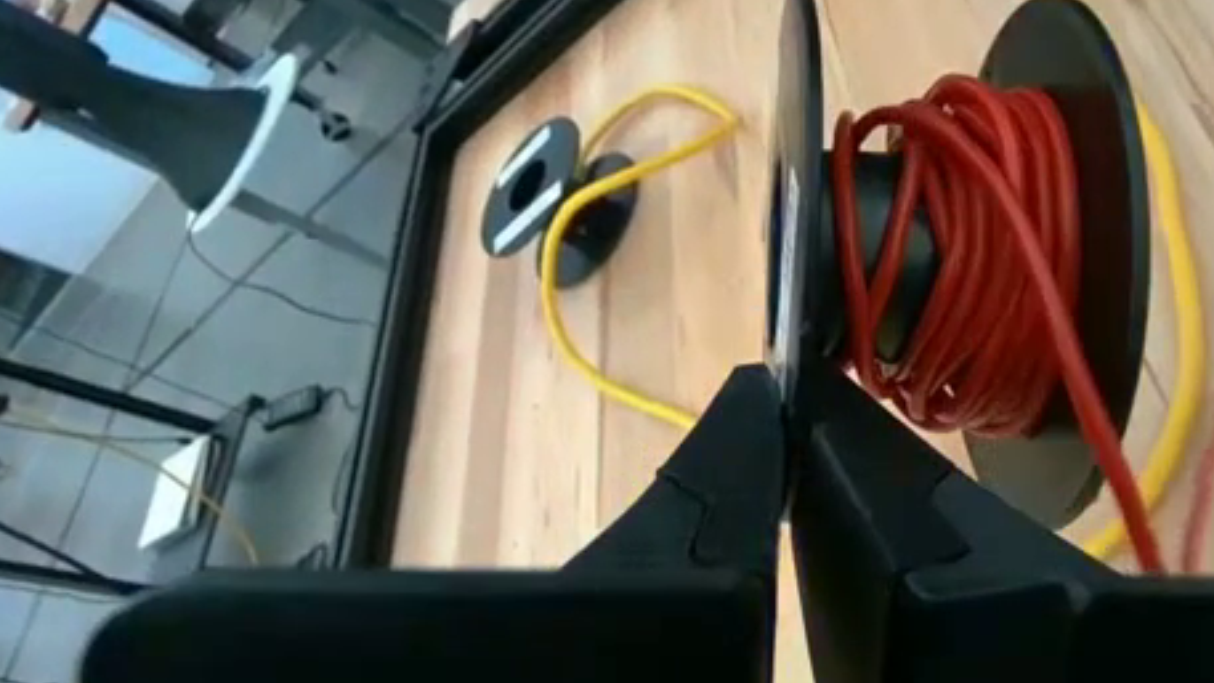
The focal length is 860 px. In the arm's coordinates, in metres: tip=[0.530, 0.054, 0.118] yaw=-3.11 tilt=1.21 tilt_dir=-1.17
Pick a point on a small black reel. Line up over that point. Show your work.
Small black reel: pixel (537, 179)
Spot straight below the gripper: (1154, 613)
Offset right in the image ≈ -0.183 m
Offset up in the image ≈ 0.216 m
Image right, in the arm's axes = (cos(yaw), sin(yaw)) = (cos(-3.11), sin(-3.11)) = (-1.000, -0.032)
Image up, in the arm's axes = (-sin(yaw), cos(yaw)) = (0.032, -1.000)
Move = offset right · image right + offset up · image up = -0.183 · (-1.000, -0.032) + 0.216 · (0.032, -1.000) = (0.190, -0.210) m
Target = tip + move = (0.530, 0.054) + (0.190, -0.210) = (0.720, -0.156) m
Length of the move = √(0.190² + (-0.210)²) = 0.283 m
Lined up to begin with (within 0.02 m)? 0.283 ≥ 0.02, so no
